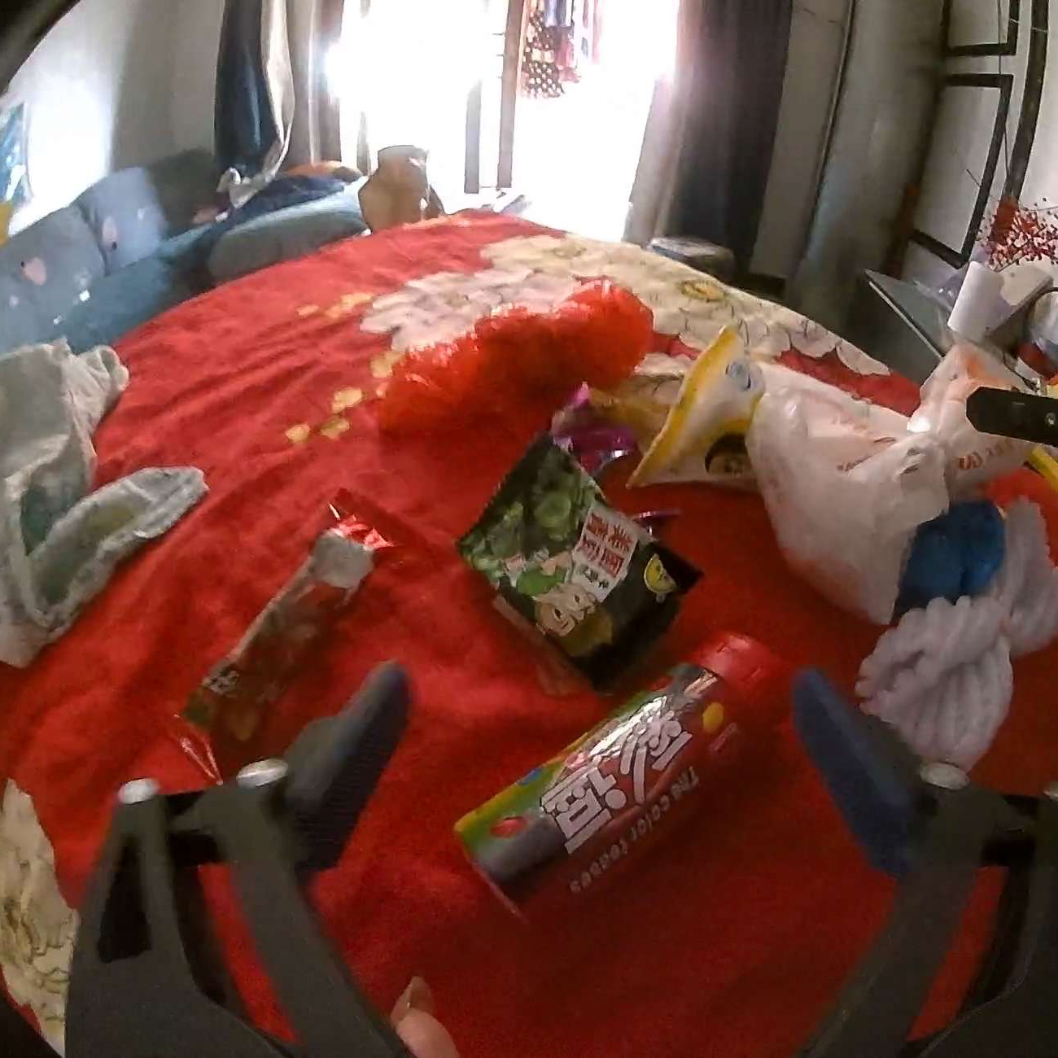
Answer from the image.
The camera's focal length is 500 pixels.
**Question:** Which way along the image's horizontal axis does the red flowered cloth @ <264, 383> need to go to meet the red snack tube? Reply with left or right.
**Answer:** right

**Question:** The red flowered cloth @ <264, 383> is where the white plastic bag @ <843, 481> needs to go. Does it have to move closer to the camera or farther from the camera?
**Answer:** farther

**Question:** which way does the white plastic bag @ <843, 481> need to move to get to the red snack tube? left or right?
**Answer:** left

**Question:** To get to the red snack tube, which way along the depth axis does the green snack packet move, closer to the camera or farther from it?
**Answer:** closer

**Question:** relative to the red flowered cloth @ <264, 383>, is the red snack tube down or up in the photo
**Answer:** down

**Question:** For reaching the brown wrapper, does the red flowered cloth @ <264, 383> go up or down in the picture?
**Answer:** down

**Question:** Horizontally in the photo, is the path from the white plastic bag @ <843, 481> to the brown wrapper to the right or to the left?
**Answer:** left

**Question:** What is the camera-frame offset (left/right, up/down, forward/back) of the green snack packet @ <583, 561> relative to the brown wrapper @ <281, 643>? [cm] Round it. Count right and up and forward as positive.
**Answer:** 9, 2, 2

